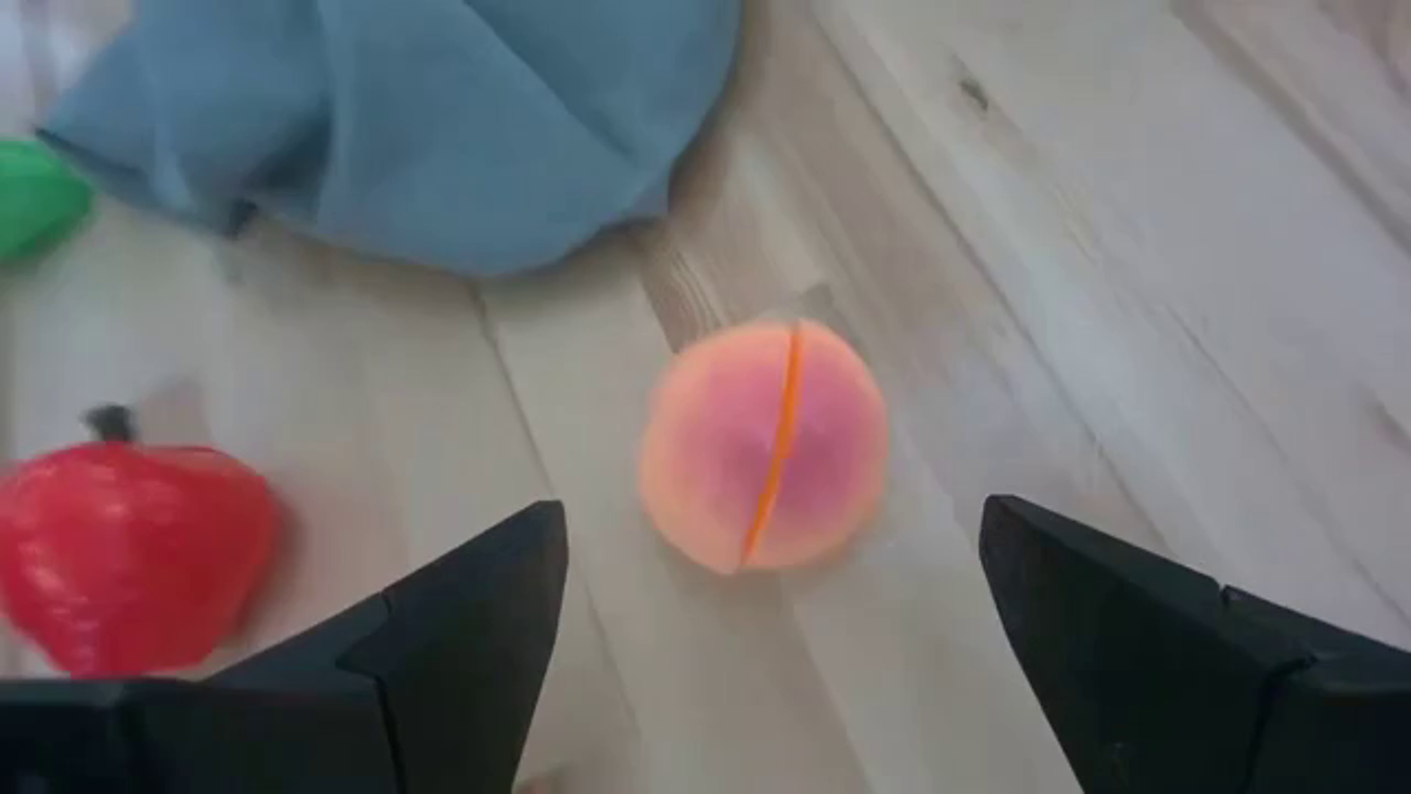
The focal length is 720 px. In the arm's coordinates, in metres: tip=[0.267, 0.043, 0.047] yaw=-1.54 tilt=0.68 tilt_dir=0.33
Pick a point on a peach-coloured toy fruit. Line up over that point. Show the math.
Peach-coloured toy fruit: pixel (761, 477)
Spot straight below the gripper: (797, 538)
Offset right in the image ≈ -0.006 m
Offset up in the image ≈ 0.010 m
Image right, in the arm's axes = (cos(yaw), sin(yaw)) = (cos(-1.54), sin(-1.54)) = (0.031, -1.000)
Image up, in the arm's axes = (-sin(yaw), cos(yaw)) = (1.000, 0.031)
Move = offset right × image right + offset up × image up = -0.006 × (0.031, -1.000) + 0.010 × (1.000, 0.031) = (0.010, 0.006) m
New position = tip + move = (0.267, 0.043) + (0.010, 0.006) = (0.277, 0.049) m
Length of the move = √(0.010² + 0.006²) = 0.012 m
Lined up to begin with (within 0.02 m)? 0.012 < 0.02, so yes
